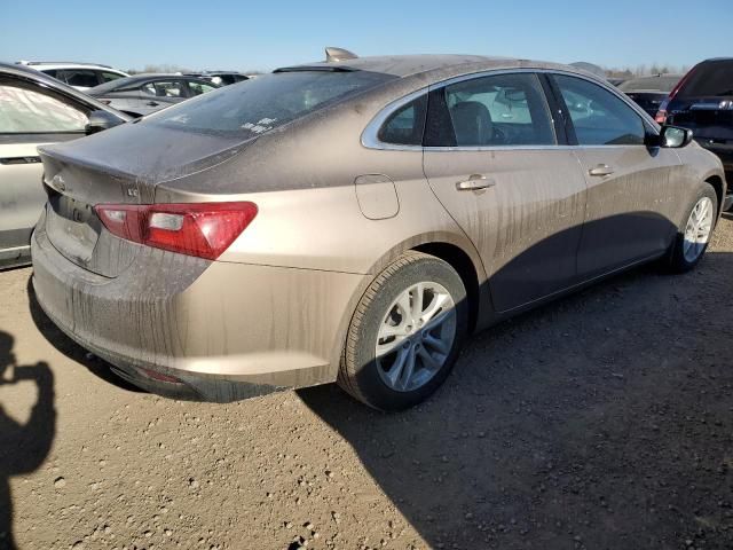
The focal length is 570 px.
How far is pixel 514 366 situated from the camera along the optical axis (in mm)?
3182

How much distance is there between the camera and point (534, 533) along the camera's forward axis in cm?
205

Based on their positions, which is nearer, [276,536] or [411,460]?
[276,536]

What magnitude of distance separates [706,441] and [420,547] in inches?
55.8

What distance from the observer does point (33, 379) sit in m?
2.95

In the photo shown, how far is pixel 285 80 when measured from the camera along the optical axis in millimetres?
3057

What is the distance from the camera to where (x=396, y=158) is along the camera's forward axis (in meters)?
2.46

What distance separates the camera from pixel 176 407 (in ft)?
9.11

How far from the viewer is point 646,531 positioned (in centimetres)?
204

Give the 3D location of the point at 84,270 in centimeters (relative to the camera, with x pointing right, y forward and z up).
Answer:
(-114, 230, 2)

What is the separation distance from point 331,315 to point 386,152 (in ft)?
2.45

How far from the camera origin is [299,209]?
212cm

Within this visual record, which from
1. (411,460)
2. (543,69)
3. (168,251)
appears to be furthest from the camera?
(543,69)

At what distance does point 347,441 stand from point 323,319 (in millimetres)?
669

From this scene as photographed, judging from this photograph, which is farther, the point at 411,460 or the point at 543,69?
the point at 543,69

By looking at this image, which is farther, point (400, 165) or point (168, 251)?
point (400, 165)

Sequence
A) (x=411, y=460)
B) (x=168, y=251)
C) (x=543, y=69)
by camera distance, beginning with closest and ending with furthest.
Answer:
(x=168, y=251) → (x=411, y=460) → (x=543, y=69)

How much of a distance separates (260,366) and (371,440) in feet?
2.36

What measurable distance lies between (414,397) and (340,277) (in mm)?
838

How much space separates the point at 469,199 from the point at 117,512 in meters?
1.97

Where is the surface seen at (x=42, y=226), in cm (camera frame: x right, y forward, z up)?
(-158, 278, 24)

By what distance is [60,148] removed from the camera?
2635mm

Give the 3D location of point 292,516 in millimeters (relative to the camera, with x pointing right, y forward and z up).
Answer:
(-278, 2141, -909)
